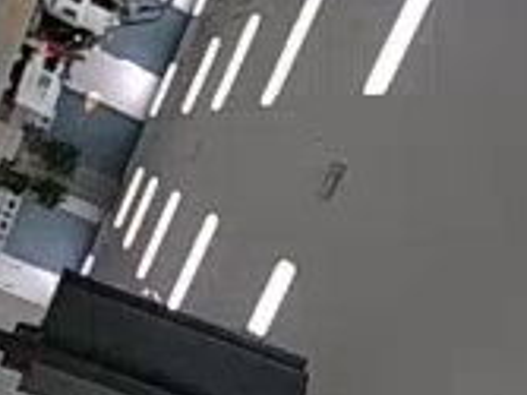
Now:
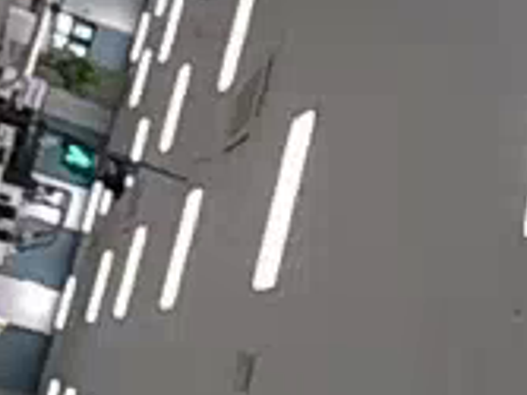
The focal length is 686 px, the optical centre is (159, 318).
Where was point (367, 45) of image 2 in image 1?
out of view
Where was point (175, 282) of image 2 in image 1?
[280, 78]
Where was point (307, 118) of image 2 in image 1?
out of view
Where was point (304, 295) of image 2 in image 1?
[410, 108]
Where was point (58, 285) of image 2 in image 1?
[158, 70]
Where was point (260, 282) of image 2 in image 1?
[372, 86]
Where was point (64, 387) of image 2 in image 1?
[149, 176]
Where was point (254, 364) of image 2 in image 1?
[342, 175]
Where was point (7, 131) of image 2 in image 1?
out of view
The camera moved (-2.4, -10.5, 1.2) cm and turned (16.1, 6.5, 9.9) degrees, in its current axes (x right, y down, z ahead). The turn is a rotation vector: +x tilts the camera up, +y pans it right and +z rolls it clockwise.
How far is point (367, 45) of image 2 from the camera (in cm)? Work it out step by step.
In image 1: out of view, so can't triangulate
Estimated depth ≈ 395.3 cm
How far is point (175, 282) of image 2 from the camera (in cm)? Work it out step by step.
In image 1: (280, 78)
Lens distortion: small
With the camera's turn undone = (280, 78) rotated by (-16.1, -6.5, -9.9) degrees = (172, 271)
Shift in y = 271 − 282 = -11 px
Pixels from centre = 271 − 318 = -47 px
Depth = (focal length × move down − pixels from centre × move ahead) / shift = (686 × (-10.5) − (-47) × 1.2) / (-11) = (-7203 − (-56.4)) / (-11) = -7146.6 / (-11) = 649.7 cm
